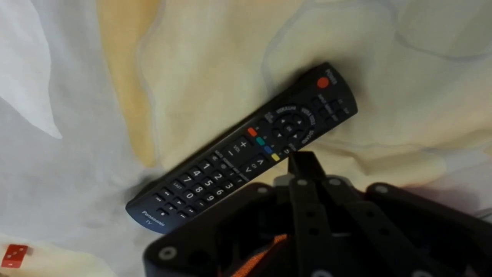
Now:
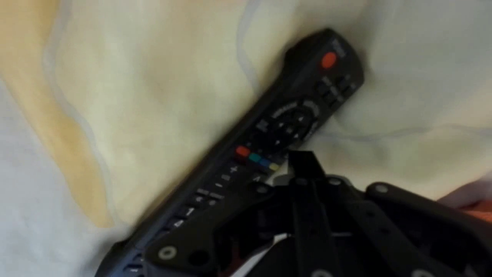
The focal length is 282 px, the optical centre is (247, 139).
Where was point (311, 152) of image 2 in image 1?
on the gripper
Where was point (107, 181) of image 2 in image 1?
[156, 135]
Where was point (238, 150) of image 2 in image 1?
[249, 129]
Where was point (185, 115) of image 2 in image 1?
[218, 101]
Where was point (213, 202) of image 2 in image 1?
[224, 166]
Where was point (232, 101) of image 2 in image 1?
[252, 97]
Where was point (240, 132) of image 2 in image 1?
[254, 119]
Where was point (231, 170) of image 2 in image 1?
[241, 144]
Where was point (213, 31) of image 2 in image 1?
[249, 49]
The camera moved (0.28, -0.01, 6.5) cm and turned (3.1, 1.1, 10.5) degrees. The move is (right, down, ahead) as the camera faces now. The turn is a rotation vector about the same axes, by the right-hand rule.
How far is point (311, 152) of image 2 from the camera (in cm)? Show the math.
Same point in image 1: it moves with the camera, so can't triangulate
Estimated depth ≈ 16.1 cm
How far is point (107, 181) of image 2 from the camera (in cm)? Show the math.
Same point in image 1: (156, 135)
Lens distortion: small
Corrected for the turn = (156, 135) rotated by (-3.1, -1.1, -10.5) degrees = (152, 168)
Parallax in x = 152 - 107 = 45 px
Pixels from centre = 152 - 247 = -95 px
Depth = (focal length · move right - pixels from centre · move ahead) / parallax = (282 · 0.28 - (-95) · 6.5) / 45 = (78.96 - (-617.5)) / 45 = 696.46 / 45 = 15.5 cm
